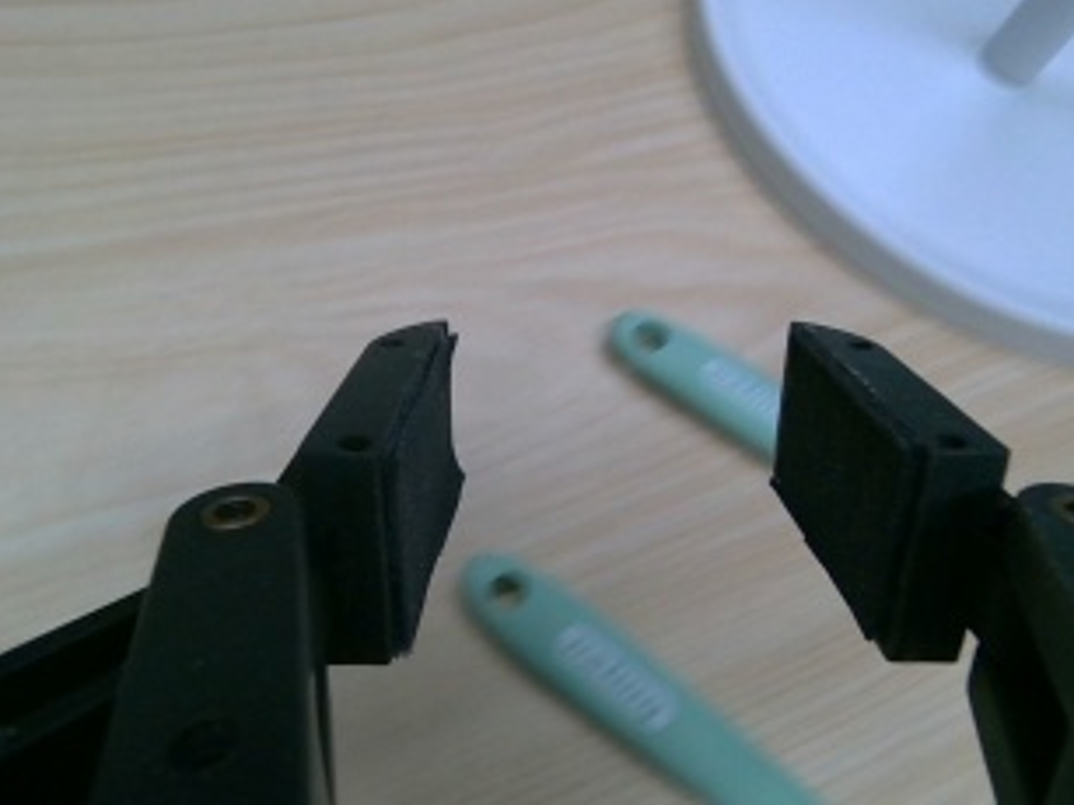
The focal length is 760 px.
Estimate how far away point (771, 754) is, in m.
0.143
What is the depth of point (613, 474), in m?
0.162
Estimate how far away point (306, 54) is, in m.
0.198
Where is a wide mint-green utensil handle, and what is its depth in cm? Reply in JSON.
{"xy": [537, 621], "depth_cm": 13.9}
